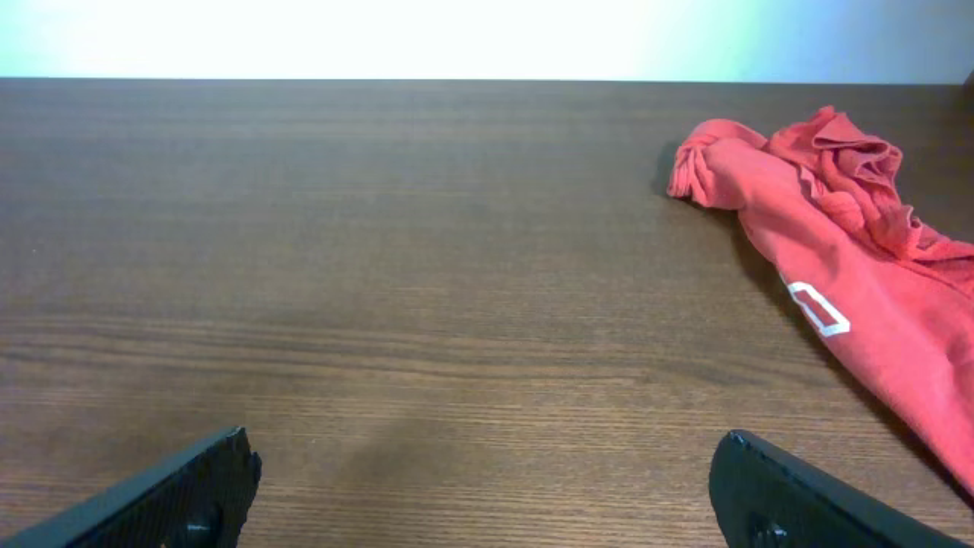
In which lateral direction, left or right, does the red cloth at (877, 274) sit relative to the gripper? Right
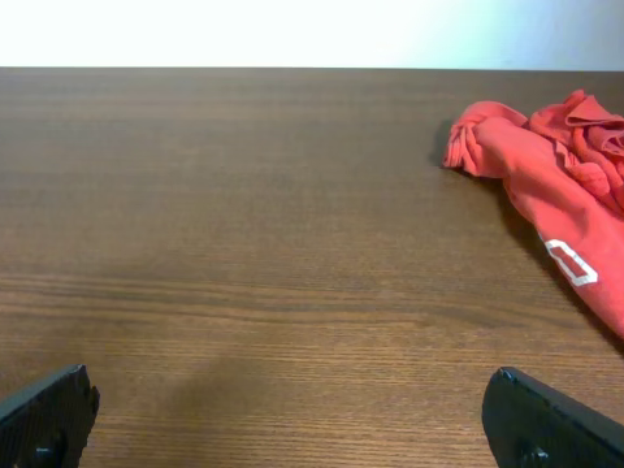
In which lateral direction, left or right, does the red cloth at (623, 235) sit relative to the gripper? Right
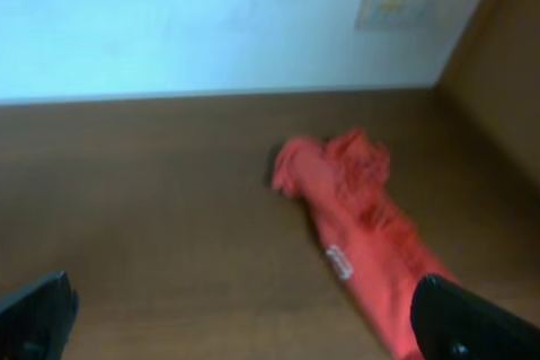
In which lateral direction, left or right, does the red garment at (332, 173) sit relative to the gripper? Right
